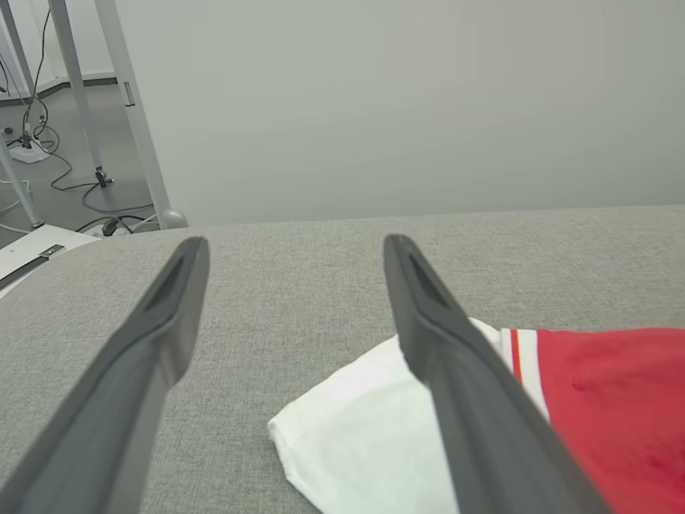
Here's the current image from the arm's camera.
point <581, 145> range from camera (inches):
22
point <40, 222> rearward offset from point <316, 96> (inches):
22
camera depth of point <578, 160> (inches):
22
distance between point <222, 447> and point <316, 96> (inches):
17
depth to point <380, 4> (inches):
19
front-most of point <222, 447>, point <488, 114>:
point <222, 447>
